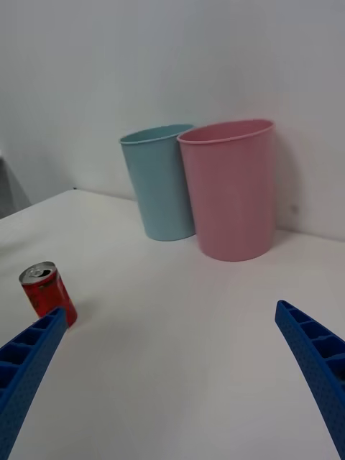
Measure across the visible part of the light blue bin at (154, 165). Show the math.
Actual span: about 26.3 cm
Opposite edges: (156, 127), (158, 239)
Apparent span = sqrt((158 - 156)^2 + (239 - 127)^2) = 112 px
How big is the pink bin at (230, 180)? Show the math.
Actual span: about 26.3 cm
Opposite edges: (224, 123), (251, 258)
Apparent span = sqrt((251 - 224)^2 + (258 - 123)^2) = 138 px
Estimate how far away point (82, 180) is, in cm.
108.2
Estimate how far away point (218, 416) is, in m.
0.288
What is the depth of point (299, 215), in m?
0.552
